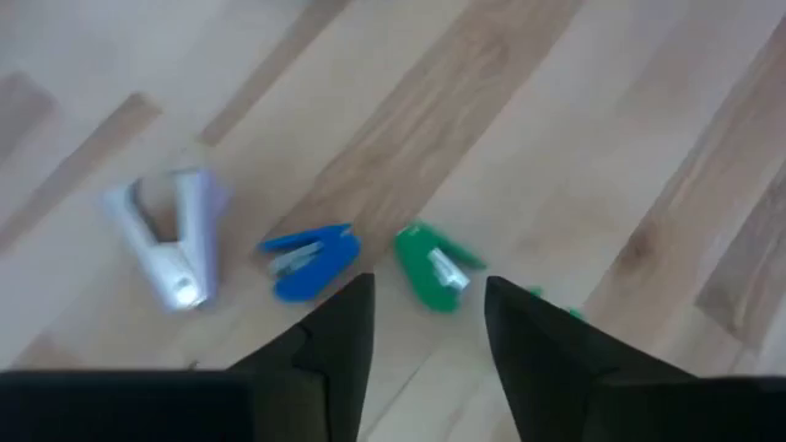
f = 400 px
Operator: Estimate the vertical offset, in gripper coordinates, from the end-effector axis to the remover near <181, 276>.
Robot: down: 2.1 cm
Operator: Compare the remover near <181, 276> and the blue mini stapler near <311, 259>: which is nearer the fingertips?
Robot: the blue mini stapler
